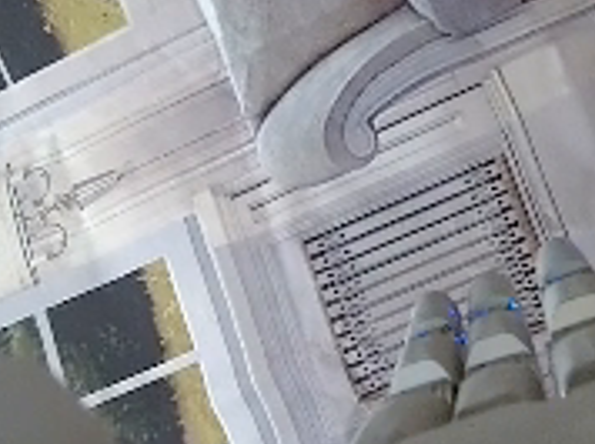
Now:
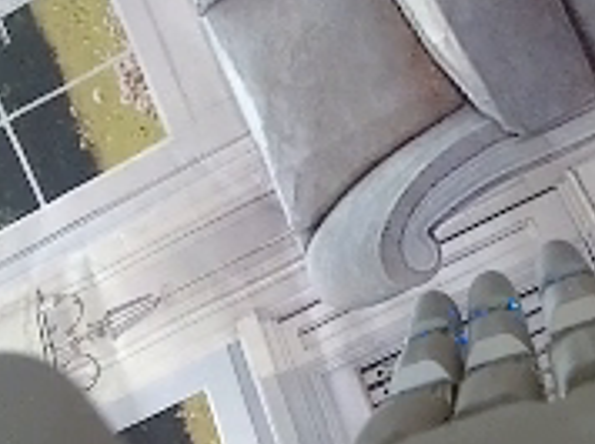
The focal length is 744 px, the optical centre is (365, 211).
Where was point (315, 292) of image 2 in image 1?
[265, 172]
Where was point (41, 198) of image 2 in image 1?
[8, 78]
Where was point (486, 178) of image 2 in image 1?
[421, 74]
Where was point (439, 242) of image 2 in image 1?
[376, 130]
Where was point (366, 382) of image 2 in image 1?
[308, 252]
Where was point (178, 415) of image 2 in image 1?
[140, 279]
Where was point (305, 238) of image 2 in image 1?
[256, 123]
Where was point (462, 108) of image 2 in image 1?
[402, 8]
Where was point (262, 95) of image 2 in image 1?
out of view
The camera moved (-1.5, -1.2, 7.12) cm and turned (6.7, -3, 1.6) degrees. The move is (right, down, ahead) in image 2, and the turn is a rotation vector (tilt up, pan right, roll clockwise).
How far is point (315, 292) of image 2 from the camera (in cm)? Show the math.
In image 1: (265, 172)
Lens distortion: small, but non-square pixels can throw off triangulation
Depth ≈ 61.1 cm
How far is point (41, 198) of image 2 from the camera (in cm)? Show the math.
In image 1: (8, 78)
Lens distortion: small, but non-square pixels can throw off triangulation
Depth ≈ 67.2 cm
